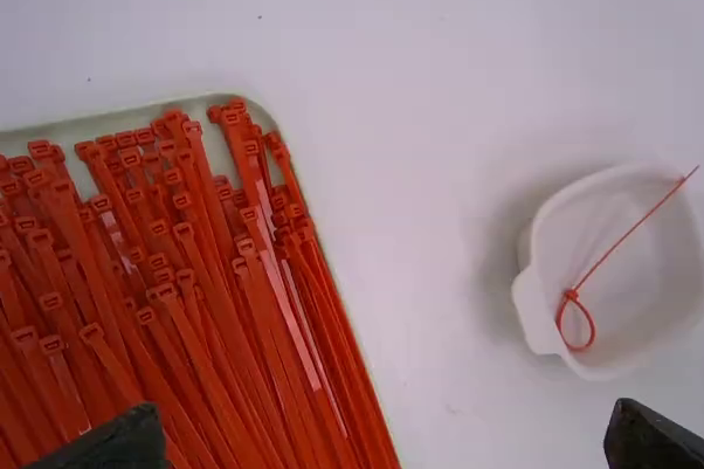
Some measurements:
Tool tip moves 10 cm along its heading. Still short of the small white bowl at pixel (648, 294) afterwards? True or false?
true
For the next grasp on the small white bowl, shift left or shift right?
right
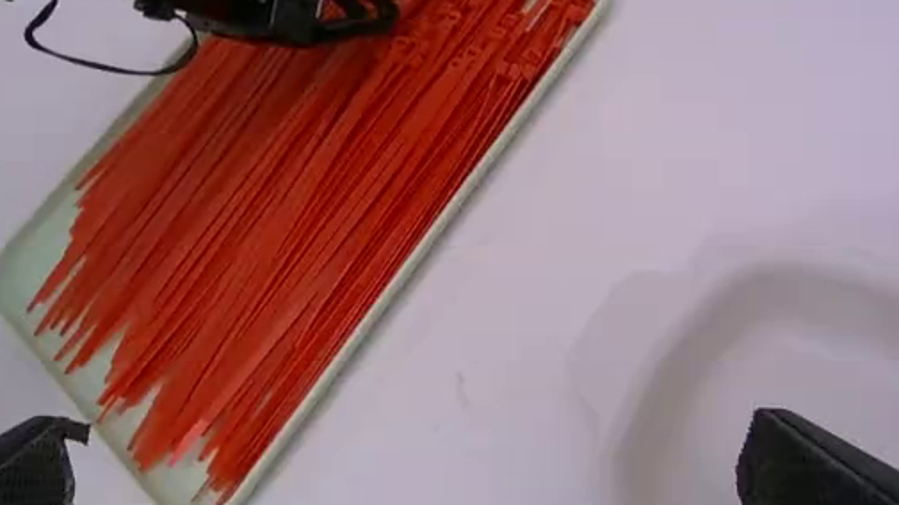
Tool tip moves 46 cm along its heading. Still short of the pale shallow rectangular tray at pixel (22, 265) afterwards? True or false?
false
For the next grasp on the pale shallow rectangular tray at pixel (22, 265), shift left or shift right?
left
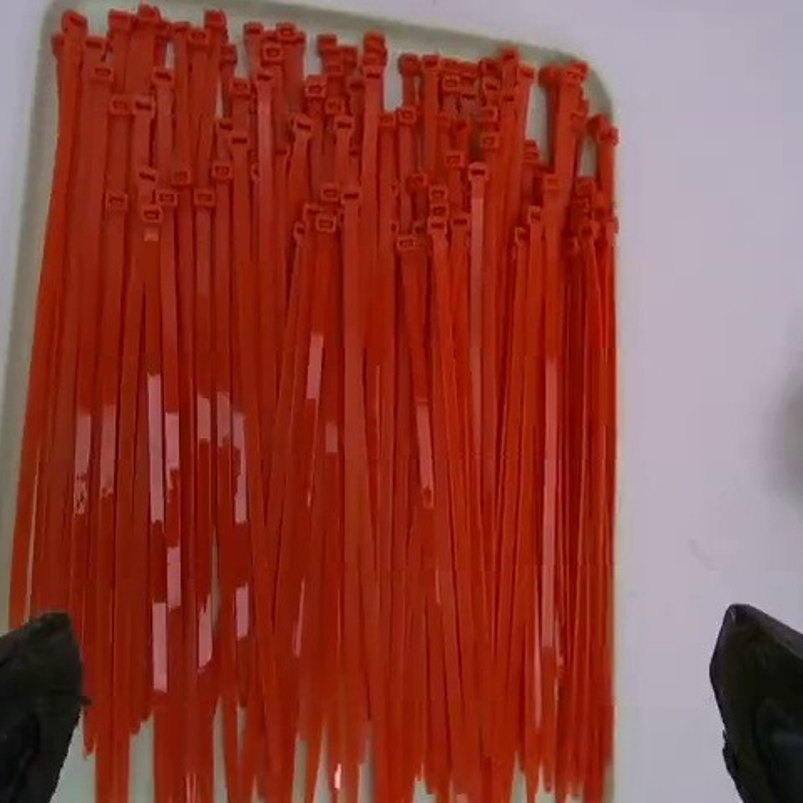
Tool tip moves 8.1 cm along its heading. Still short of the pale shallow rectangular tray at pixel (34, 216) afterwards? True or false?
true
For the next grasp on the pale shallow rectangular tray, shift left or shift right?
left
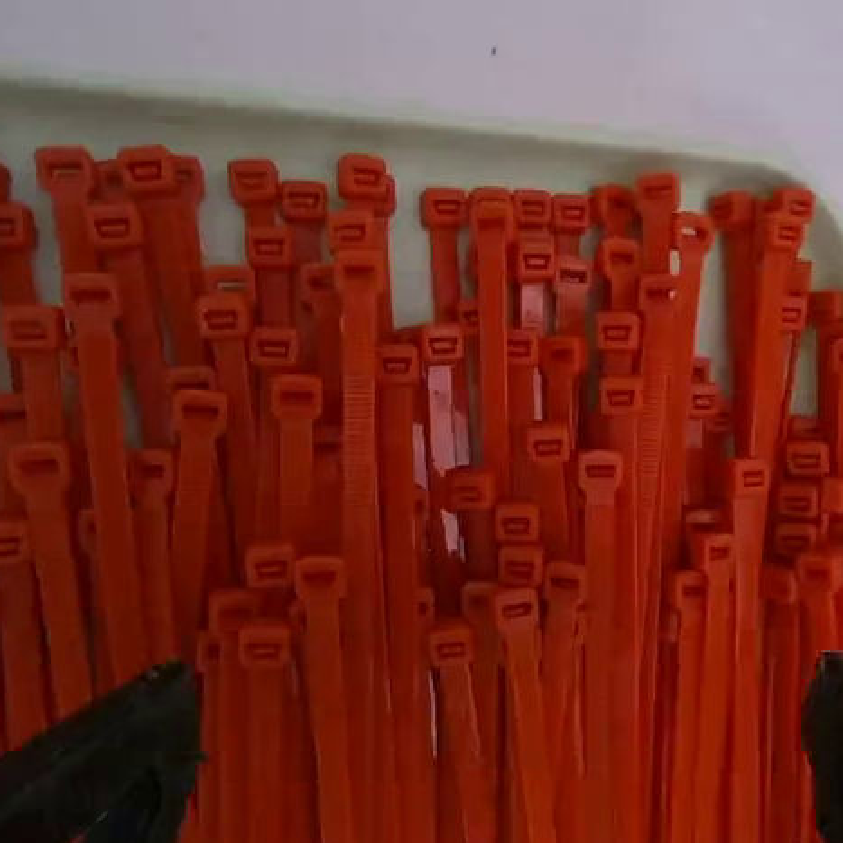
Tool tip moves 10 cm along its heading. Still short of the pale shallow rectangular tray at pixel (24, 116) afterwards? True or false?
false
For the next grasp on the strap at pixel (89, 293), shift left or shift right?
left
